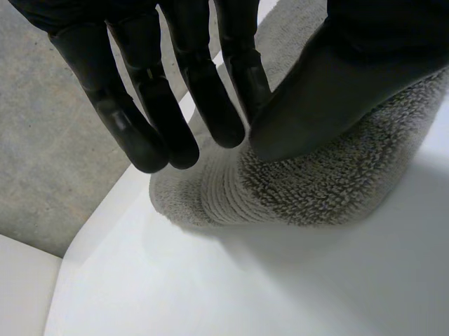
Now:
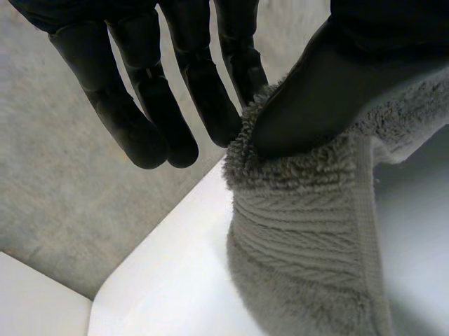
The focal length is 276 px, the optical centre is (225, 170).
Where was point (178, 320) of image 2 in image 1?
[132, 253]
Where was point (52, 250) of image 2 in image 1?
[7, 209]
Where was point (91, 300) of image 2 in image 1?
[61, 258]
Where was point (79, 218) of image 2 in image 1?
[32, 170]
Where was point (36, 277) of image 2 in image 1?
out of view
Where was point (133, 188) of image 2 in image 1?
[89, 133]
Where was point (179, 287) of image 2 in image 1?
[136, 222]
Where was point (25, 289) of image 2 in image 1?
out of view
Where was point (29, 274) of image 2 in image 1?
out of view
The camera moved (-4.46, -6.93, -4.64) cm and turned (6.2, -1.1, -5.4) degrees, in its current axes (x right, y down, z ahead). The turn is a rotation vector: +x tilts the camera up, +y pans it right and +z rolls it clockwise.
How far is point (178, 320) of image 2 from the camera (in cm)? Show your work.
Match in image 1: (132, 253)
Lens distortion: small
Without the rotation = (132, 253) rotated by (-6.2, 1.1, 5.4) degrees = (125, 277)
Parallax in x = 125 - 178 = -53 px
Pixels from centre = 125 - 225 = -100 px
Depth = (focal length × move right - pixels from centre × move ahead) / parallax = (276 × (-4.46) - (-100) × (-4.64)) / (-53) = (-1230.96 - 464) / (-53) = -1694.96 / (-53) = 32.0 cm
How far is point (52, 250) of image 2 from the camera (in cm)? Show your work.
Match in image 1: (7, 209)
Lens distortion: small
Without the rotation = (7, 209) rotated by (-6.2, 1.1, 5.4) degrees = (8, 218)
Parallax in x = 8 - 52 = -44 px
Pixels from centre = 8 - 225 = -217 px
Depth = (focal length × move right - pixels from centre × move ahead) / parallax = (276 × (-4.46) - (-217) × (-4.64)) / (-44) = (-1230.96 - 1006.88) / (-44) = -2237.84 / (-44) = 50.9 cm
